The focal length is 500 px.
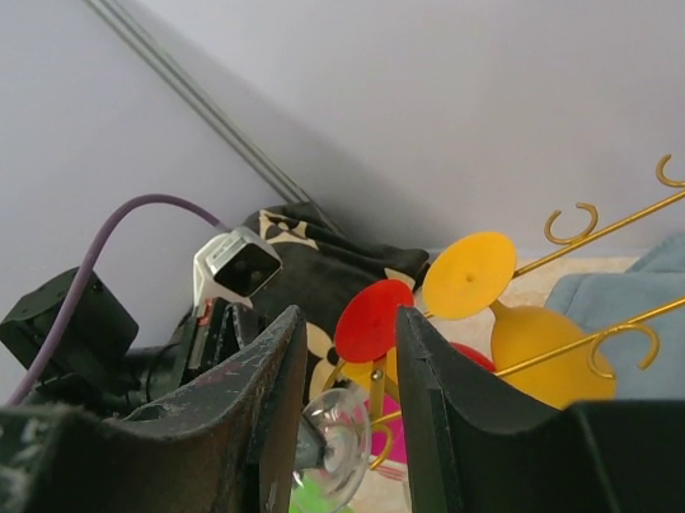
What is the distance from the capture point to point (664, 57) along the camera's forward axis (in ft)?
1.510

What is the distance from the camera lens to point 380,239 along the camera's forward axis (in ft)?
3.514

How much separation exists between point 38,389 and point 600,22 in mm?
573

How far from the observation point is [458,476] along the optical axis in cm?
6.5

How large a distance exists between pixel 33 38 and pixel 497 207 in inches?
31.73

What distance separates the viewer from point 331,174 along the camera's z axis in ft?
3.179

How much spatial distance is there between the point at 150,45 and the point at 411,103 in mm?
523

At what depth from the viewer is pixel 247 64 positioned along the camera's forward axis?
83.0 cm

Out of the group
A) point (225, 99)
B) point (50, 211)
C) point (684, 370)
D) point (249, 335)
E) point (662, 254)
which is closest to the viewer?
point (249, 335)

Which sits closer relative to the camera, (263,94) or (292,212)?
(263,94)

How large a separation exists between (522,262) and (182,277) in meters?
0.622

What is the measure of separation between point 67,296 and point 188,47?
68.1 centimetres

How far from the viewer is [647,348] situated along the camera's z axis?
1.809 feet

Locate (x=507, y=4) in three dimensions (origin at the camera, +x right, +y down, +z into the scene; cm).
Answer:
(17.3, -26.5, 50.6)

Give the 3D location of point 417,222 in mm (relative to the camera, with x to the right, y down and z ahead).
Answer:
(142, -64, 938)

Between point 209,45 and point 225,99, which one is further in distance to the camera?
point 225,99

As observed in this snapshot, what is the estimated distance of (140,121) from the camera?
91.9 cm

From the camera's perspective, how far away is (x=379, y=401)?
323 mm

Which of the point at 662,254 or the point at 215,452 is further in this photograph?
the point at 662,254

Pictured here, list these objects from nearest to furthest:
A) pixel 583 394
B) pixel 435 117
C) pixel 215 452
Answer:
pixel 215 452, pixel 583 394, pixel 435 117

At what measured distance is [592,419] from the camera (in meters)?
0.034

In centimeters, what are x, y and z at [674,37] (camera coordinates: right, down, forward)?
(30.9, -20.5, 44.1)

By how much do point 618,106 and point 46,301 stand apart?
570mm
